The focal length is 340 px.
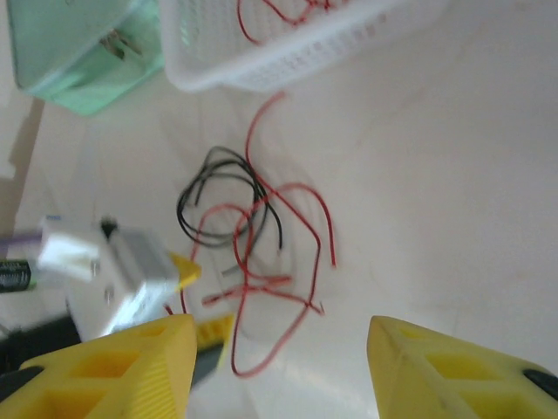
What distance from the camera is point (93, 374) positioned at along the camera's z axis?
7.1 cm

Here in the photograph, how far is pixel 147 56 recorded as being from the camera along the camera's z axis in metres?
0.41

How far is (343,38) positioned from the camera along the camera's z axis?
27.5 centimetres

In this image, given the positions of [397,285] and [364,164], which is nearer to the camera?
[397,285]

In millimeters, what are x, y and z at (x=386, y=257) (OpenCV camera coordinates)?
(94, 41, 293)

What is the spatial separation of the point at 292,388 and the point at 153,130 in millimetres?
345

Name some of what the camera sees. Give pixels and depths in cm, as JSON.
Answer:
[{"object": "mint-green hard case", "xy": [78, 52], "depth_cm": 39.0}]

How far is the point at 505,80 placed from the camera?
269 mm

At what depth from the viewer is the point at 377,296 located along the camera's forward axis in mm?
293

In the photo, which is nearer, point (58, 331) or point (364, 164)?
point (58, 331)

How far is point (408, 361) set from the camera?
6.7cm

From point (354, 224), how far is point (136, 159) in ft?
1.00

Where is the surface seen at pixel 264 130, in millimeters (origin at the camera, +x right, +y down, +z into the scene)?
(-14, -84, 366)

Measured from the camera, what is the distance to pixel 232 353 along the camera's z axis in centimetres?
34.9

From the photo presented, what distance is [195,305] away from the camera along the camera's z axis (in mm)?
378

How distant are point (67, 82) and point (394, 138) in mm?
396

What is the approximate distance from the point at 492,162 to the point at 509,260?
0.08m

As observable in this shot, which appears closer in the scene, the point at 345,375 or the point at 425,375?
the point at 425,375
